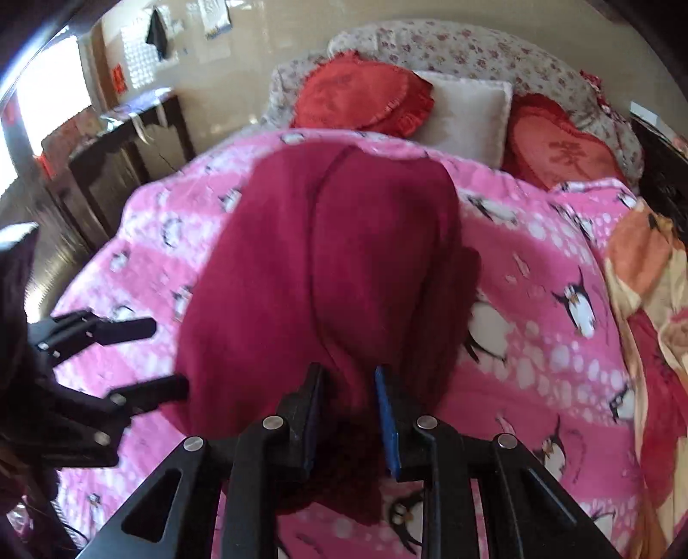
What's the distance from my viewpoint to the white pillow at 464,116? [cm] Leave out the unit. 47.2
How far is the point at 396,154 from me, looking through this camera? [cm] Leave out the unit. 30.0
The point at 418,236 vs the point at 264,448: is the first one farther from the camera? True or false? true
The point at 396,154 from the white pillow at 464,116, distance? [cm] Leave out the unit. 38.2
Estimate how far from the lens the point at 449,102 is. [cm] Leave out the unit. 46.6
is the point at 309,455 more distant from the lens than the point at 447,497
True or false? true
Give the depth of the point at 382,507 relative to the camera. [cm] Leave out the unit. 13.3
